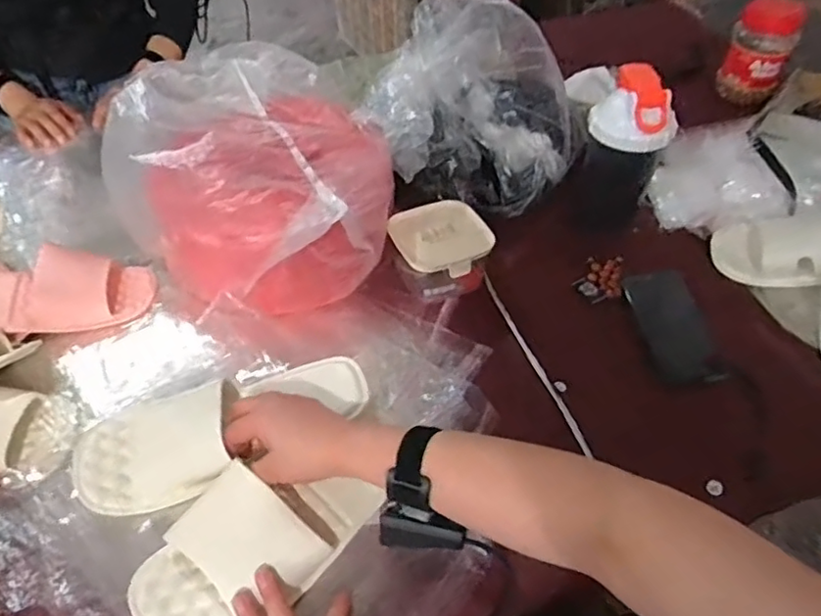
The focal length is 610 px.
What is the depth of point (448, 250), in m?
0.71
